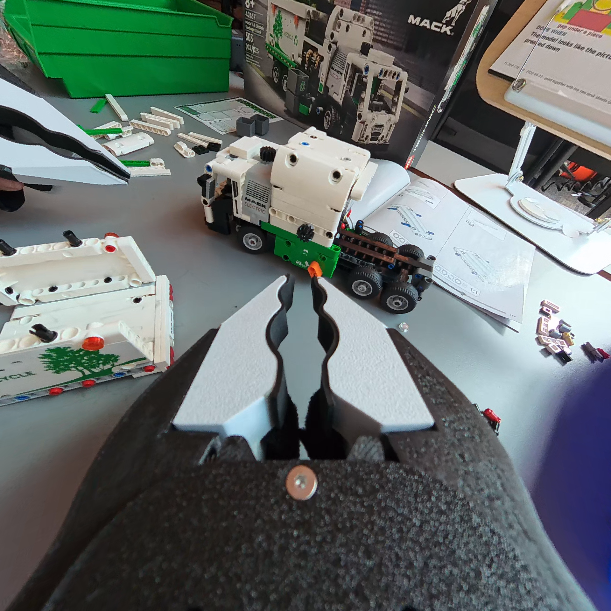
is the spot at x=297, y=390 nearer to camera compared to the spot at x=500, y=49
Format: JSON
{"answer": true}

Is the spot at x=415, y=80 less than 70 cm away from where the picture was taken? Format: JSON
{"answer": true}

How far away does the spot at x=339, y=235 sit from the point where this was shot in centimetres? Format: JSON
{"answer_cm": 24.3}

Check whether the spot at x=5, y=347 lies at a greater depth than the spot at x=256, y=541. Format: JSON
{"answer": true}

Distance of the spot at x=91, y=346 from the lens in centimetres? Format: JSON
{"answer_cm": 11.9}

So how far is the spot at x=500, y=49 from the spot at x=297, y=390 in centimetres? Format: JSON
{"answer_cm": 46.5}

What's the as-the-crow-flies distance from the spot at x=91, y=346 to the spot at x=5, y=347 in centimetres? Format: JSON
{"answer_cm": 3.3}

